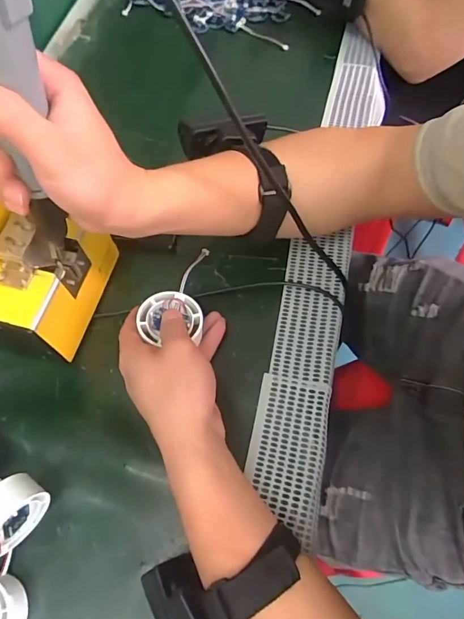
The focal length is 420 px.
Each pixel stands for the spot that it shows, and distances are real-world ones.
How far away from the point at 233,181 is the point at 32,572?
1.068 feet

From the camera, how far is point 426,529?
0.460 m

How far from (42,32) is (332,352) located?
103.6 centimetres

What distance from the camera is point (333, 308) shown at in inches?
15.09

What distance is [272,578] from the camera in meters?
0.232

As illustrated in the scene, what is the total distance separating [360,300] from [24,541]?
1.758 feet

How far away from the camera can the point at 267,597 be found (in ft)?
0.745

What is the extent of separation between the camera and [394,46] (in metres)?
0.540

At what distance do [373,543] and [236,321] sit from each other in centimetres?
30.9

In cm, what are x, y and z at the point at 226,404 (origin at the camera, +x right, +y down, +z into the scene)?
(-0.5, 8.0, 34.8)

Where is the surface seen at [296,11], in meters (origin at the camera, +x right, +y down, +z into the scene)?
(0.091, -0.424, 0.613)

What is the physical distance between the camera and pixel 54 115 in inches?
9.18

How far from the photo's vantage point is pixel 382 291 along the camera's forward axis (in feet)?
2.106

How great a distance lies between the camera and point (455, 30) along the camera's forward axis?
50.8 cm

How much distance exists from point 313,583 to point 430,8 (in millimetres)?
610

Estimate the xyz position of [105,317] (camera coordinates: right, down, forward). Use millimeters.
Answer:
(-120, 8, 394)

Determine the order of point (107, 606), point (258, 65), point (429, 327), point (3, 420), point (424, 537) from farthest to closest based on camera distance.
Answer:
point (258, 65) → point (429, 327) → point (424, 537) → point (3, 420) → point (107, 606)

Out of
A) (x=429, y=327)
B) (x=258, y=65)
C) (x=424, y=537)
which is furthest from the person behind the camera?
(x=258, y=65)

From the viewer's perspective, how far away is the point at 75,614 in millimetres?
290

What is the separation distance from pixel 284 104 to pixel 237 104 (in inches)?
2.84

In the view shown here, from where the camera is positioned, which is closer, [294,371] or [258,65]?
[294,371]

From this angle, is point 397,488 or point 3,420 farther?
point 397,488

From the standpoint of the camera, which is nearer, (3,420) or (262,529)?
(262,529)
